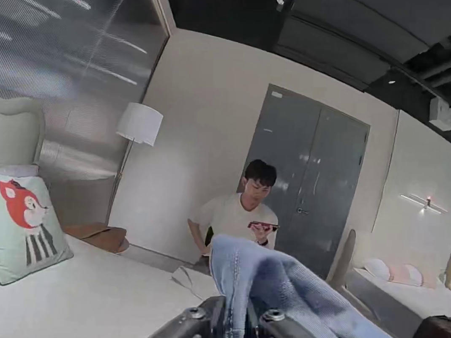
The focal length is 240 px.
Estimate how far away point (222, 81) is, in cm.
262.7
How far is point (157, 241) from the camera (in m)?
2.627
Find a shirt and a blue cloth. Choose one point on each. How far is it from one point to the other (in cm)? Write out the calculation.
Shirt: pixel (224, 213), depth ≈ 154.3 cm
Blue cloth: pixel (337, 324), depth ≈ 14.4 cm
Offset across the image ≈ 17.2 cm
Depth offset = 154.3 - 14.4 = 139.9 cm
Total distance = √(offset across the image² + depth offset²) = √(17.2² + 139.9²) = 141.0 cm
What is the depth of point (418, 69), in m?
2.585
